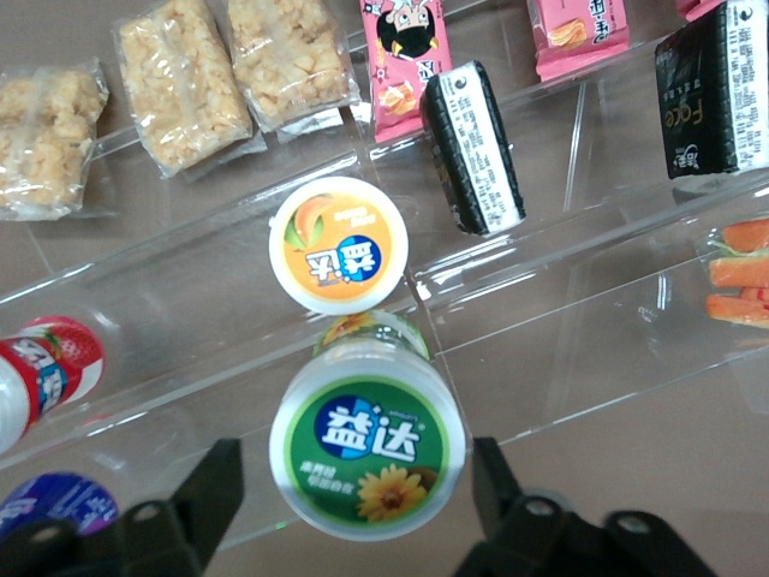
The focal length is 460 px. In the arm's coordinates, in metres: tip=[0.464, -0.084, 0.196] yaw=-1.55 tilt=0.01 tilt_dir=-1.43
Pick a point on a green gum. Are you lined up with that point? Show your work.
Green gum: at (367, 450)
Spot straight below the gripper: (360, 448)
Error right in the image ≈ 0.003 m
Error up in the image ≈ 0.013 m
Image right, in the arm's axes = (cos(yaw), sin(yaw)) = (cos(-1.55), sin(-1.55)) = (0.021, -1.000)
Image up, in the arm's axes = (-sin(yaw), cos(yaw)) = (1.000, 0.021)
Move = error right * image right + error up * image up = 0.003 * (0.021, -1.000) + 0.013 * (1.000, 0.021) = (0.013, -0.003) m
Target = tip + move = (0.464, -0.084) + (0.013, -0.003) = (0.477, -0.087) m
Distance to move = sqrt(0.013^2 + (-0.003)^2) = 0.013 m
Lined up (within 0.02 m)? 0.013 < 0.02, so yes
